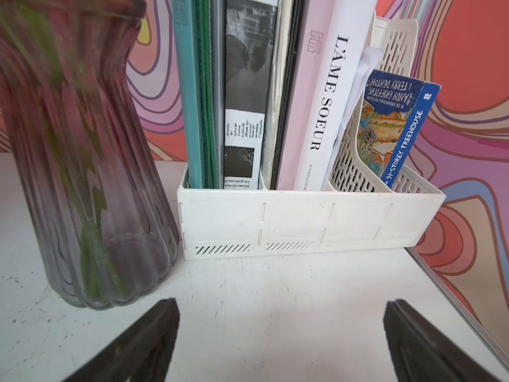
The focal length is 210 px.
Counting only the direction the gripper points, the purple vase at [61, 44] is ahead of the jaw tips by 6 centimeters.
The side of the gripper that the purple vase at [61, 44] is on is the left.
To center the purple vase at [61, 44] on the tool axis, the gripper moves 11 centimeters left and 10 centimeters up.
